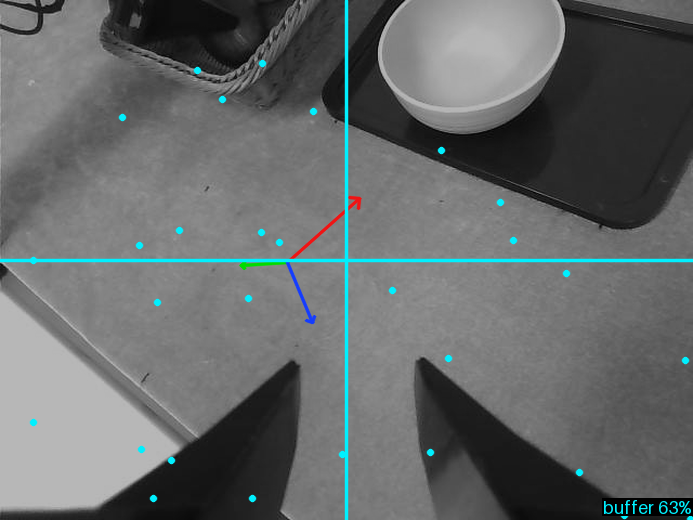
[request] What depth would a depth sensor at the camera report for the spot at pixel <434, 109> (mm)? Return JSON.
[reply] {"result_mm": 309}
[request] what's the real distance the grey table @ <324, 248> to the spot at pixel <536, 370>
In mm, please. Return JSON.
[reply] {"result_mm": 163}
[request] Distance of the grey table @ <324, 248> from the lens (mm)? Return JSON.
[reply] {"result_mm": 358}
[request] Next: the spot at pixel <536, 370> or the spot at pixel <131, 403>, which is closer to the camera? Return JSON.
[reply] {"result": "spot at pixel <536, 370>"}
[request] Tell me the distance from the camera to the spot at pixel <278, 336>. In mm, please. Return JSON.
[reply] {"result_mm": 341}
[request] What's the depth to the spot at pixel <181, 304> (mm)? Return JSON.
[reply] {"result_mm": 374}
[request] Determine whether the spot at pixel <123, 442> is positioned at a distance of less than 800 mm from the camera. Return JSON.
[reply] {"result": true}
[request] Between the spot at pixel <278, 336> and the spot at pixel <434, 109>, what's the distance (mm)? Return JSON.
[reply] {"result_mm": 184}
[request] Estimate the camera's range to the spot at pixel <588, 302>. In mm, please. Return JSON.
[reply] {"result_mm": 295}
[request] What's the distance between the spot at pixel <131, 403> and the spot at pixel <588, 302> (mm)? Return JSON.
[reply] {"result_mm": 317}
